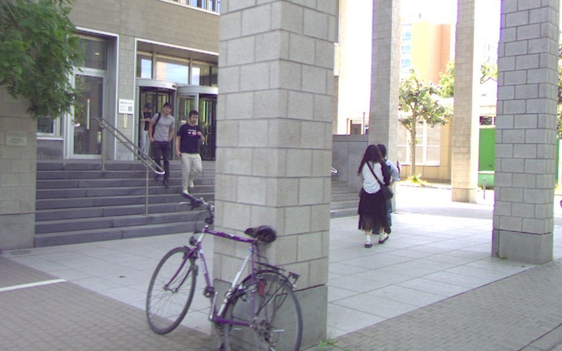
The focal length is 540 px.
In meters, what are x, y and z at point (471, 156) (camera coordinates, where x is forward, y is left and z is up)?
(19.88, -6.36, 0.66)

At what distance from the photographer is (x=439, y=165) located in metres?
37.2

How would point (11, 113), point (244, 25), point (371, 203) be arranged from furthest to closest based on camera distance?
point (371, 203) > point (11, 113) > point (244, 25)

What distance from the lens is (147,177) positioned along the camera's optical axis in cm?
985

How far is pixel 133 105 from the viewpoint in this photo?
15.4 metres

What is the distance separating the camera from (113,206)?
9.76 meters

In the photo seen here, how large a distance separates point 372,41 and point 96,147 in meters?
8.39

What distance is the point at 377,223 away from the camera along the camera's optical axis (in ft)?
30.3

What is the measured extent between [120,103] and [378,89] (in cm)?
732

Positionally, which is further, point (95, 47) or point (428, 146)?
point (428, 146)

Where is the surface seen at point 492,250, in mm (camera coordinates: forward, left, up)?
(8838, -3103, -1073)

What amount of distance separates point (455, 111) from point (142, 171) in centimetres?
1249

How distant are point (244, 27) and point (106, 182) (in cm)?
739

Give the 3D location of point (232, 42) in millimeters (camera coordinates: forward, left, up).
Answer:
(4133, 375, 981)

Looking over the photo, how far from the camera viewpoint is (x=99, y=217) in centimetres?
925

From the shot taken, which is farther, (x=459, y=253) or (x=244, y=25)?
(x=459, y=253)

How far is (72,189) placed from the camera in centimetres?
970

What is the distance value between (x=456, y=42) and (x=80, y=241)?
15.7 meters

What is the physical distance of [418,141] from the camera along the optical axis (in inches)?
1638

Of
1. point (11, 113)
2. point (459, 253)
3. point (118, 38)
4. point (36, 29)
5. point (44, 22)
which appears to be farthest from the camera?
point (118, 38)

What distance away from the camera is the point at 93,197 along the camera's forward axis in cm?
972

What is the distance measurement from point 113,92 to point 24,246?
8.08 meters

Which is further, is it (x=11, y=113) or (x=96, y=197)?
(x=96, y=197)
